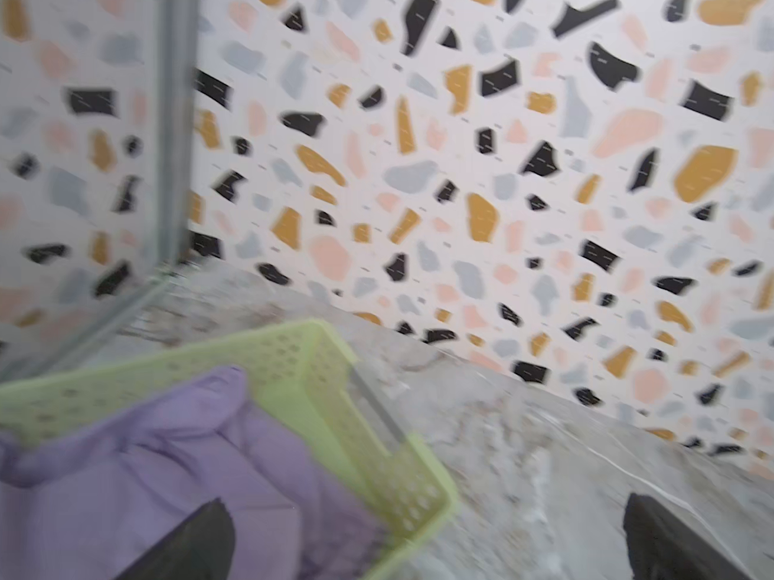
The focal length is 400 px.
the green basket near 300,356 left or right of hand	Left.
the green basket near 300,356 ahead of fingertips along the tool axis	10.6 in.
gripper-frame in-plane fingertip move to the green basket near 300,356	Left by 4.9 in, down by 5.5 in.
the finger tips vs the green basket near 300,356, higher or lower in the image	Lower.
